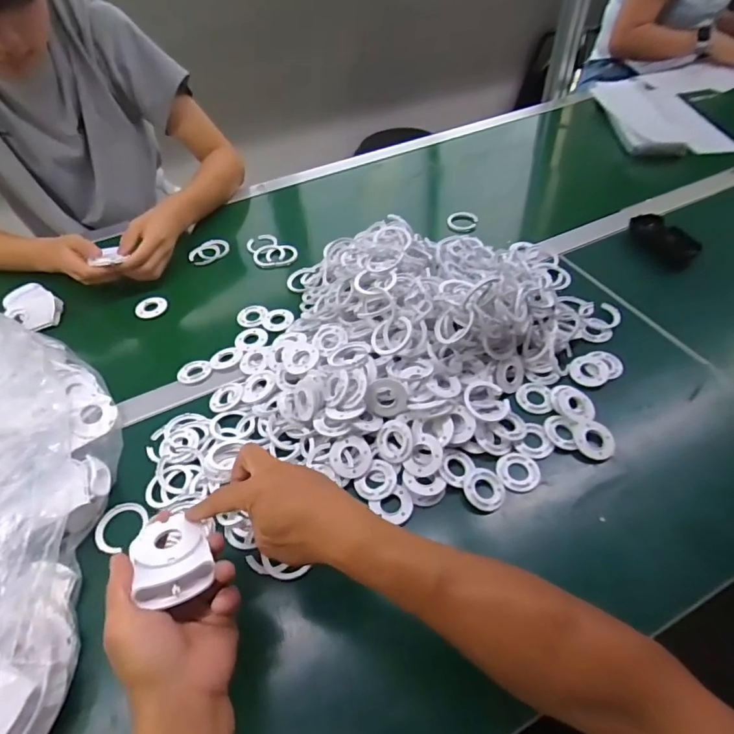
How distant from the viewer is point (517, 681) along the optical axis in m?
0.318

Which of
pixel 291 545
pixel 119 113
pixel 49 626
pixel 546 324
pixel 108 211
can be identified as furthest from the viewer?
pixel 108 211

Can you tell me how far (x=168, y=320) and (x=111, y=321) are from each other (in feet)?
0.394

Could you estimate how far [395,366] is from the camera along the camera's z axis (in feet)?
1.785

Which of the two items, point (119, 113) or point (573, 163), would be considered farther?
point (573, 163)

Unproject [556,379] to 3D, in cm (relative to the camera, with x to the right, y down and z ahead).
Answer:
(22.8, 1.5, 57.0)

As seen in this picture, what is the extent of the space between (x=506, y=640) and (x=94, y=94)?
95.4 centimetres

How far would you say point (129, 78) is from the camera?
78.5cm

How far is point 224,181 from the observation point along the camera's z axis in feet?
2.821

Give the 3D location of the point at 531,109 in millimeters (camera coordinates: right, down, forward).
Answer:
(404, -631, 1159)

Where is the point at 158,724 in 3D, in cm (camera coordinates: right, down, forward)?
(-13.1, 22.4, 29.6)

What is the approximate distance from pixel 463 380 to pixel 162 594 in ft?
1.174

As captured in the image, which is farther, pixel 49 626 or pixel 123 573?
pixel 49 626

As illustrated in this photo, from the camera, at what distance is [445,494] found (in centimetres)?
51.0

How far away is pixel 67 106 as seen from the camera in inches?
30.26

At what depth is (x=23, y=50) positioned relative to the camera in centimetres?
62.0

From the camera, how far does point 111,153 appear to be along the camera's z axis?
0.839 m

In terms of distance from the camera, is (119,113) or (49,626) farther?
(119,113)

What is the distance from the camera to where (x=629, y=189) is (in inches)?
44.53

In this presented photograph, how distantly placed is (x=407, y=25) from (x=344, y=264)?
66.40 inches

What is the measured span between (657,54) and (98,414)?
1.602 metres

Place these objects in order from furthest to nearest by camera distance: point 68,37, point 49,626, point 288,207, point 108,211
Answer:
point 288,207, point 108,211, point 68,37, point 49,626

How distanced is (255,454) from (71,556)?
22.7cm
